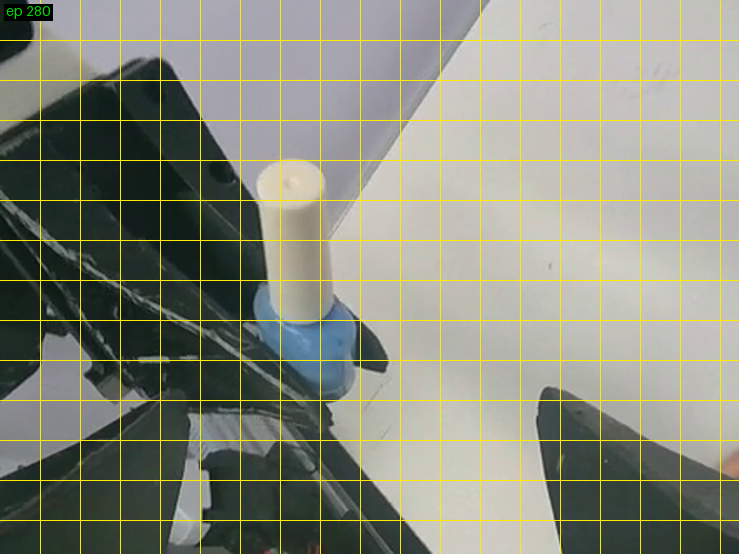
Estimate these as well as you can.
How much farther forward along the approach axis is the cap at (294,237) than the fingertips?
1.0 inches.

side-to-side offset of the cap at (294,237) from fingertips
0.6 inches left.

